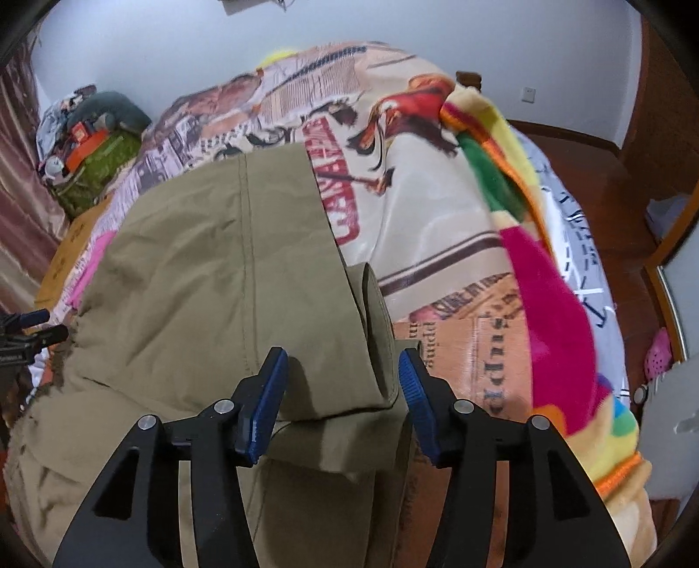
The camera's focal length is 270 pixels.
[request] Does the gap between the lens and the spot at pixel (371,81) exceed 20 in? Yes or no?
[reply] no
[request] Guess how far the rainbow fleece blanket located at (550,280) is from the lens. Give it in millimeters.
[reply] about 141 mm
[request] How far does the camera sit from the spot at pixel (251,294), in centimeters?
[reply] about 15.9 cm
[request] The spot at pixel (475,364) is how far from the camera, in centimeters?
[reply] about 13.1 cm
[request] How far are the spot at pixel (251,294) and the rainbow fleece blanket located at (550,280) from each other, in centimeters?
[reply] about 19.6 cm
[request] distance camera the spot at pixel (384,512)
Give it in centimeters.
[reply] about 10.3 cm
